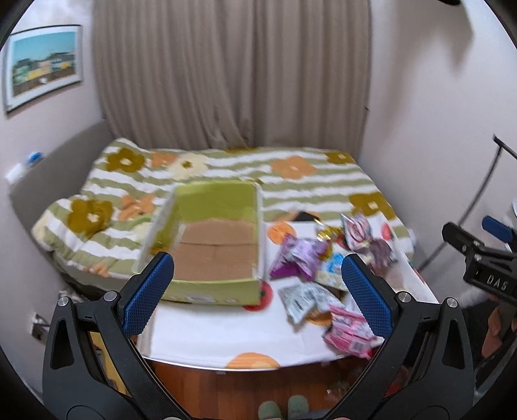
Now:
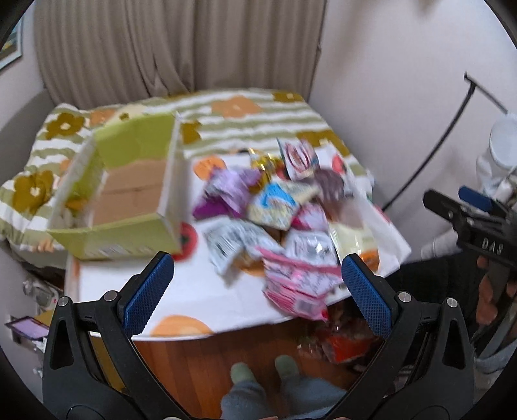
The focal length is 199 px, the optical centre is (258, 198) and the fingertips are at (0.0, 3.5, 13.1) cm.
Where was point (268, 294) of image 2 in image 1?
[330, 337]
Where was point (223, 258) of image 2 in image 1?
[300, 312]
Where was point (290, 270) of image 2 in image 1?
[350, 320]
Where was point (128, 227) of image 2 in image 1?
[227, 285]
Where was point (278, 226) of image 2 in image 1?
[340, 287]
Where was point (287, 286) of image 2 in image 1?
[347, 332]
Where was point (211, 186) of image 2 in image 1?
[290, 254]
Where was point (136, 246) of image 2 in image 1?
[225, 298]
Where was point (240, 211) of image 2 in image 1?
[311, 275]
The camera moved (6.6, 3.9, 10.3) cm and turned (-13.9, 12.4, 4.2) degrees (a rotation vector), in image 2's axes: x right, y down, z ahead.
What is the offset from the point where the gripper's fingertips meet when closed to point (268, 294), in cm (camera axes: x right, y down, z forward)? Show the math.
Match in image 1: (330, 337)
Lens distortion: too large to triangulate
Estimated depth ≈ 26.8 cm
Right of the camera ≈ 1.4 cm
Down from the camera ≈ 14.1 cm
From the fingertips = (right, down, depth) − fingertips = (1.4, 14.1, 26.8) − (0.0, 3.5, 13.1) = (1.4, 10.6, 13.7) cm
Between the fingers? no
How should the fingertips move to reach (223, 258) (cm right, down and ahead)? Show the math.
Match in image 1: (300, 312)
Lens distortion: too large to triangulate
Estimated depth ≈ 28.5 cm
Right of the camera ≈ -5.3 cm
Down from the camera ≈ 9.1 cm
From the fingertips = (right, down, depth) − fingertips = (-5.3, 9.1, 28.5) − (0.0, 3.5, 13.1) = (-5.3, 5.6, 15.4) cm
Between the fingers? no
